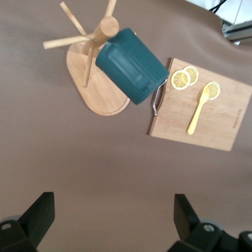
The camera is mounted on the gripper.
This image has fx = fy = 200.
Measured along the approach axis, the fingertips are short of the cup seen at (131, 66) by 97 mm.
To line the gripper up with the cup seen at (131, 66), it needs to move 15 mm to the right.
